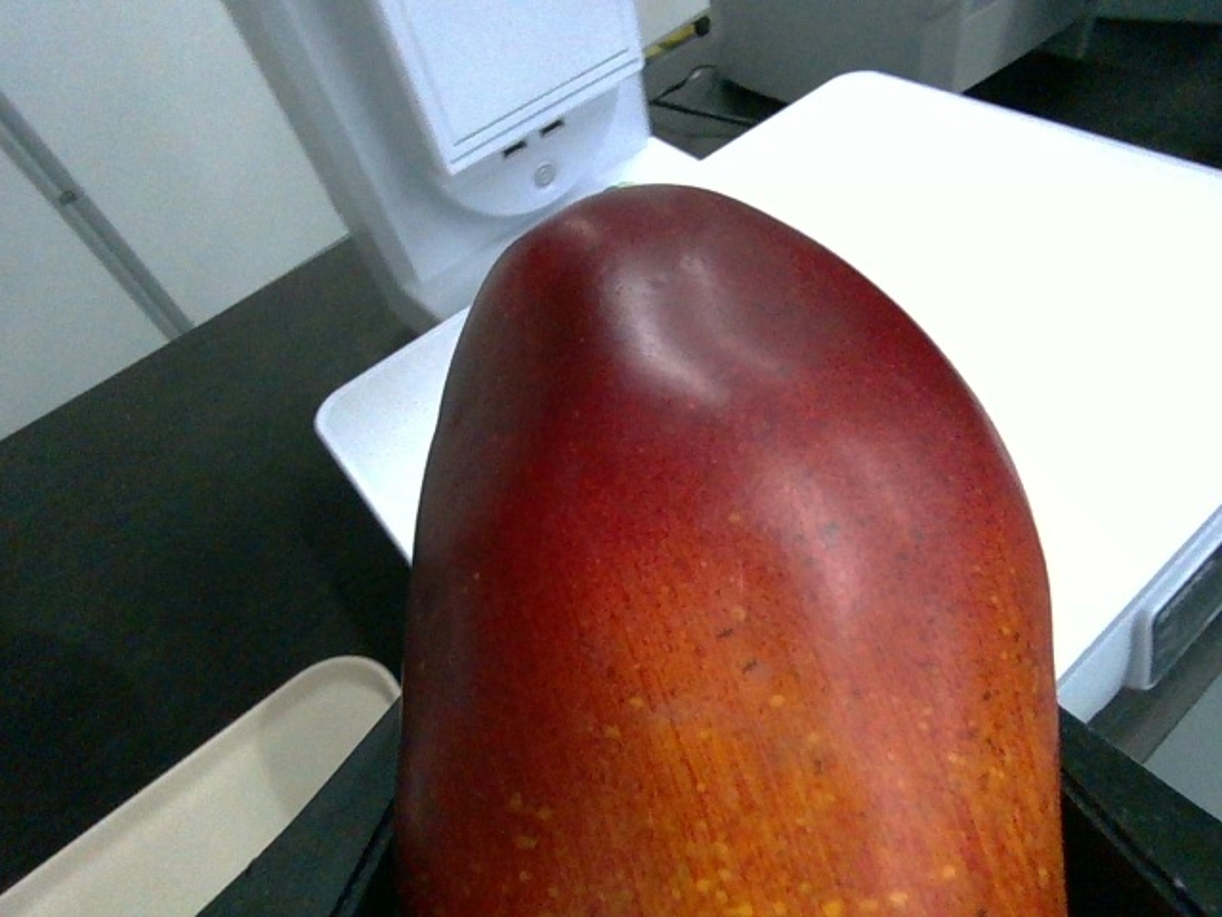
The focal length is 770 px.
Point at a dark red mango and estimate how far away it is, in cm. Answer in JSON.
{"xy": [728, 669], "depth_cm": 5.9}
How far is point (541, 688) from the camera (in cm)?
6.1
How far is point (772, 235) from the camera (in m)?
0.083
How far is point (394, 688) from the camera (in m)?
0.334
